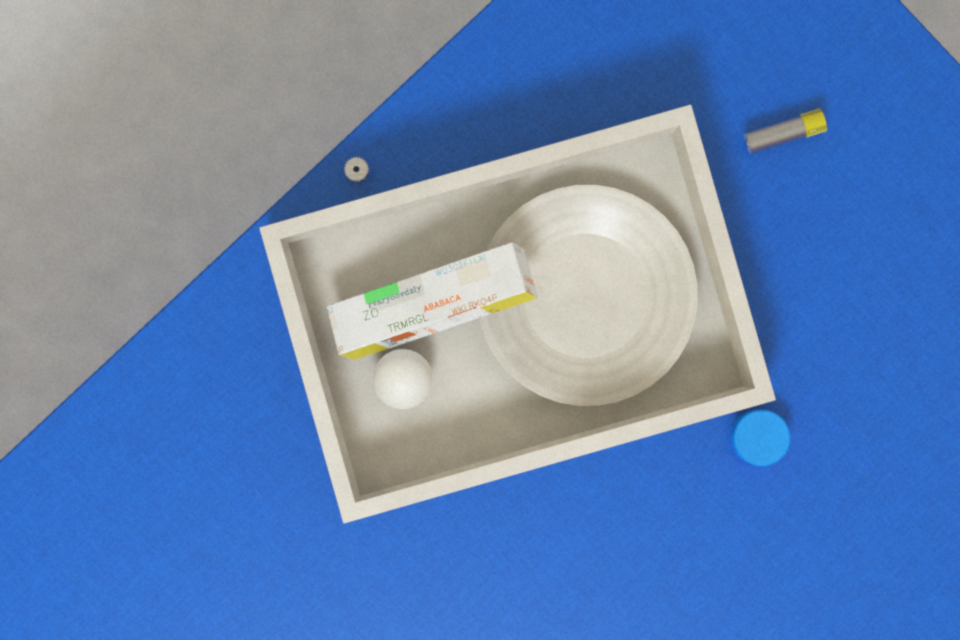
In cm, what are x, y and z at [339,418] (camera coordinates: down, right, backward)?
(8.7, -12.4, -169.7)

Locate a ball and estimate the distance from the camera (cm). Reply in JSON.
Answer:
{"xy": [402, 379], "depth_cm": 164.5}

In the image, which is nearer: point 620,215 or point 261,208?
point 620,215

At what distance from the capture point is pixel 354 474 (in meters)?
1.70

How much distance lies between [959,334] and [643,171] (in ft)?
1.03

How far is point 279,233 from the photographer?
1.63 m

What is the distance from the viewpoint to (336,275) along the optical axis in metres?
1.70

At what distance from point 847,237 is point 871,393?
140mm

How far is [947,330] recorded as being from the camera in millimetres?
1701

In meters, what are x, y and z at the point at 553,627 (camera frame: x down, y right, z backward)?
(0.272, 0.065, -1.698)

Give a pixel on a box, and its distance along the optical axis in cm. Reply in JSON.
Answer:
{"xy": [432, 301], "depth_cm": 163.3}

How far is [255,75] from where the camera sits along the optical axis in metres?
2.37

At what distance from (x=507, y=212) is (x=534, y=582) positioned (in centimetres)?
32.8

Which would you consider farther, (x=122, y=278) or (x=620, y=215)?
(x=122, y=278)

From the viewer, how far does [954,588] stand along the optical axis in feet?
5.57

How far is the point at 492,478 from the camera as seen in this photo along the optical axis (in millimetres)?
1624

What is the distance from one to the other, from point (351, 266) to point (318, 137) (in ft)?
2.30

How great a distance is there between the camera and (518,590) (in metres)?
1.70
